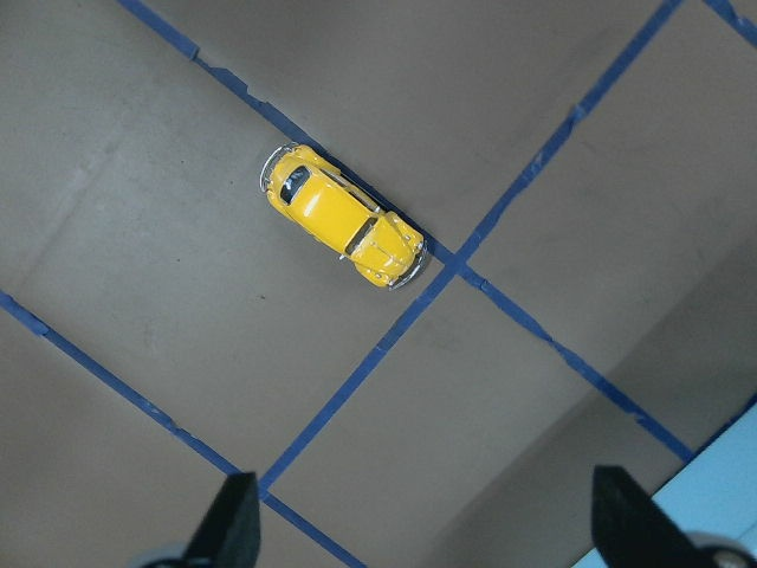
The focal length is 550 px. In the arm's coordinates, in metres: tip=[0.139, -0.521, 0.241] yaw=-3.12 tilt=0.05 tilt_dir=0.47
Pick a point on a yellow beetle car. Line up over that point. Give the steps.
Yellow beetle car: pixel (305, 188)
Going straight down, the gripper lands at: (412, 318)
Offset right in the picture ≈ -0.067 m
Offset up in the picture ≈ 0.093 m
Picture right, in the arm's axes = (cos(yaw), sin(yaw)) = (cos(-3.12), sin(-3.12)) = (-1.000, -0.022)
Picture up, in the arm's axes = (-sin(yaw), cos(yaw)) = (0.022, -1.000)
Move = offset right · picture right + offset up · picture up = -0.067 · (-1.000, -0.022) + 0.093 · (0.022, -1.000) = (0.069, -0.092) m
New position = tip + move = (0.139, -0.521) + (0.069, -0.092) = (0.208, -0.613) m
Distance to move = √(0.069² + (-0.092)²) = 0.115 m
Lined up to begin with (within 0.02 m)? 0.115 ≥ 0.02, so no
